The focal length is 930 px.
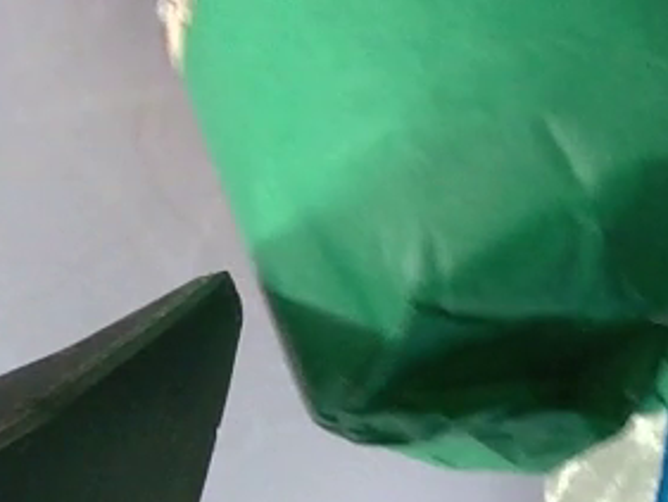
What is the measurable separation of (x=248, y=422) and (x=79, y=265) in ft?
0.225

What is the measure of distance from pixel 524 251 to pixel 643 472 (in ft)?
0.507

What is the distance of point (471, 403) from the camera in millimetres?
134

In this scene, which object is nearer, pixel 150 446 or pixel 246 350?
pixel 150 446

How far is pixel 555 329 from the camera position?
0.403 feet

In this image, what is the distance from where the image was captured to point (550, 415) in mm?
136

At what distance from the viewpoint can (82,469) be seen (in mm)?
104

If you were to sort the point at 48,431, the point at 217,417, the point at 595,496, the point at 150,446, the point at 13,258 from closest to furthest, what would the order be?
1. the point at 48,431
2. the point at 150,446
3. the point at 217,417
4. the point at 13,258
5. the point at 595,496

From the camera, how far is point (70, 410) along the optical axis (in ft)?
0.332

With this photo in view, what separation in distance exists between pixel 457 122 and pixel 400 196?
12 mm

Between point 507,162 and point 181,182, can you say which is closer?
point 507,162

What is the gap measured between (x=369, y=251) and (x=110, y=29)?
0.131 meters

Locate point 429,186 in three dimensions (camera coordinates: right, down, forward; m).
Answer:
(0.012, -0.008, 0.116)

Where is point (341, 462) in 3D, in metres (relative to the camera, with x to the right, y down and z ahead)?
(0.003, 0.065, 0.296)

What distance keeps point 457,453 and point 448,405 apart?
16 millimetres

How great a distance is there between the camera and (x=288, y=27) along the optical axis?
134 mm

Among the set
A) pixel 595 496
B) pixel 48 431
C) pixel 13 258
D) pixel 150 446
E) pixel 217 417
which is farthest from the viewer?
pixel 595 496

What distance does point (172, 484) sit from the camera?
130 mm

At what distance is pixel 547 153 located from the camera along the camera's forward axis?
0.109 meters

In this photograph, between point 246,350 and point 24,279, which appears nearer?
point 24,279

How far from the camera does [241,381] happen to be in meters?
0.272

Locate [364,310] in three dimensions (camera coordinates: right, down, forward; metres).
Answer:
(0.004, 0.008, 0.125)

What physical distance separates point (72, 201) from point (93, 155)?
12 mm
